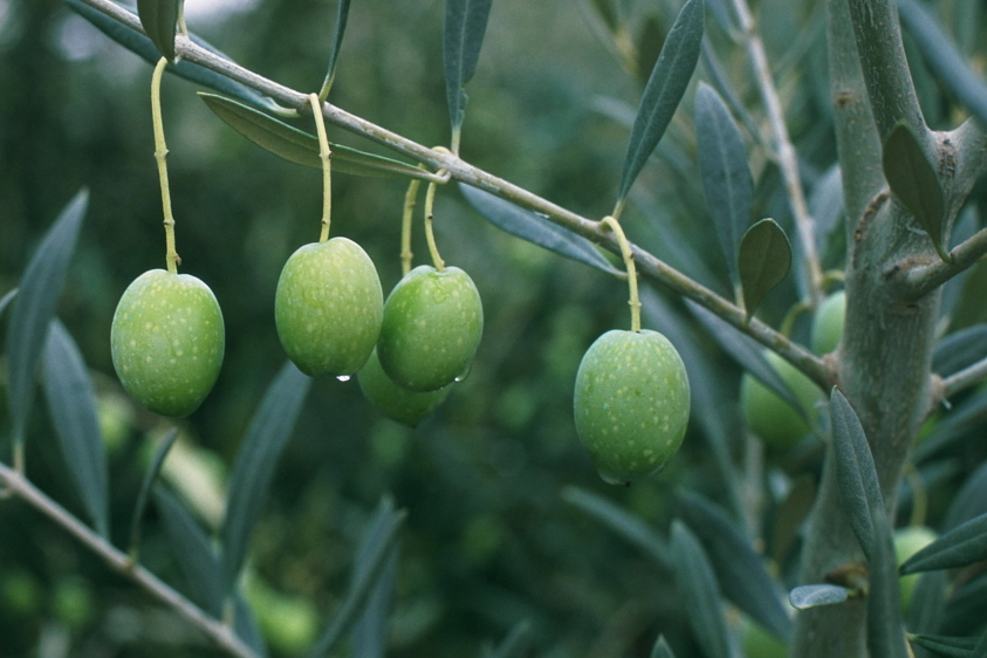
Could you estimate how far the olive fruit at column 630, row 403 is from the camera in millimetres? Leave out the unit.
212
I'd like the distance from the camera to the olive leaf at column 307, row 144. (in millimetres) Leave out the unit.
210
How wide should I open the fingers to get around the olive fruit at column 630, row 403 in millimetres? Leave out the unit.
18
Measure the olive stem at column 163, row 168 for me, longest side. (in millimetres) Leave out the unit.
35
Judging from the image, how far is the olive leaf at column 307, row 144 from the olive fruit at column 630, row 403 in millimetres? Leave out the unit.
66
What's the biggest dimension of the olive leaf at column 307, row 144 in millimetres? Leave out the unit.
41
